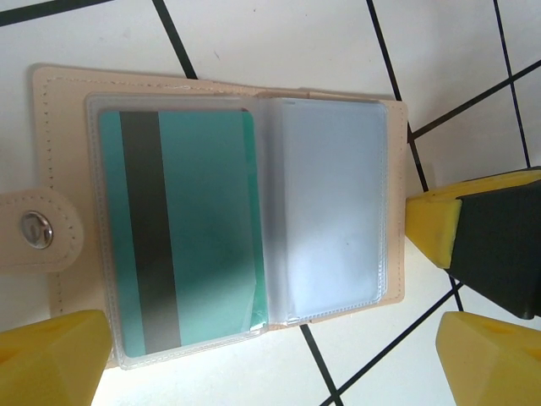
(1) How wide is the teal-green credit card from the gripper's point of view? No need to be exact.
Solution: 5 centimetres.
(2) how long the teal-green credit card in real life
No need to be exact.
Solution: 9 centimetres.
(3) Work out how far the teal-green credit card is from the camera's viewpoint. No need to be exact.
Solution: 12 centimetres.
